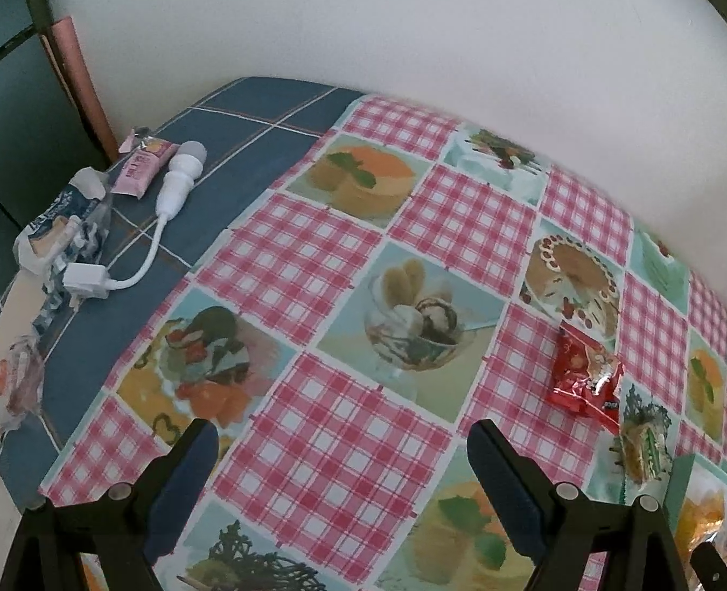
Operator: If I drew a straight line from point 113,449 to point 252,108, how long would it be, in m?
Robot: approximately 0.479 metres
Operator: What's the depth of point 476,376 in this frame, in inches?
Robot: approximately 9.1 inches
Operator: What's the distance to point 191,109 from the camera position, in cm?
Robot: approximately 44.9 centimetres
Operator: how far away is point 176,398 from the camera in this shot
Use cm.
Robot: approximately 21.3 centimetres
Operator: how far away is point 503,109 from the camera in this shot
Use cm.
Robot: approximately 36.5 centimetres
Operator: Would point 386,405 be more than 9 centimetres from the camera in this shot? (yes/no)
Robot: yes
